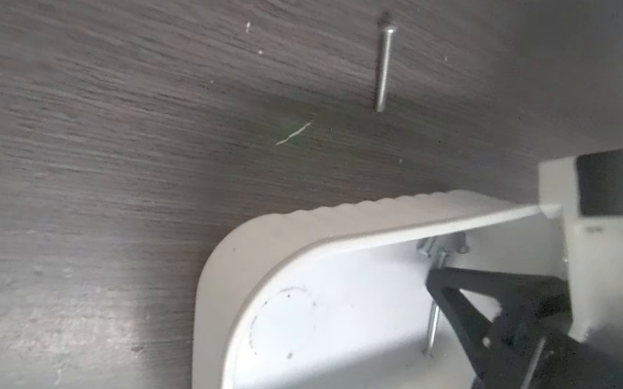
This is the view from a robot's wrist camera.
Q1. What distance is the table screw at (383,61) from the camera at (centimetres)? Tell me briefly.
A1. The camera is 26.7cm from the table screw at (383,61).

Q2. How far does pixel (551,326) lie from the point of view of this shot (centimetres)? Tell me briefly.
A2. Maybe 25.2cm.

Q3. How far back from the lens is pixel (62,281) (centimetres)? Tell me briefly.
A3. Estimated at 19.4cm.

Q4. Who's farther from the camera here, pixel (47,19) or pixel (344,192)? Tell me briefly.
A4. Pixel (344,192) is deeper.

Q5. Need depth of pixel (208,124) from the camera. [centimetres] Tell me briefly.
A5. 21.6cm.

